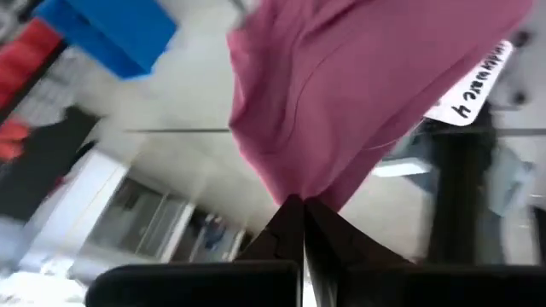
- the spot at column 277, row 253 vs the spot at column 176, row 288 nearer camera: The spot at column 176, row 288
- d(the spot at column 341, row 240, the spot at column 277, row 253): 1.7 centimetres
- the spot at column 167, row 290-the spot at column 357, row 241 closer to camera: The spot at column 167, row 290
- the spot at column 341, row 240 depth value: 6.8 centimetres
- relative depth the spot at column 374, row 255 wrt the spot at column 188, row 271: 2.5 centimetres
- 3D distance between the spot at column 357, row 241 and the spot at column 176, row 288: 4.6 centimetres
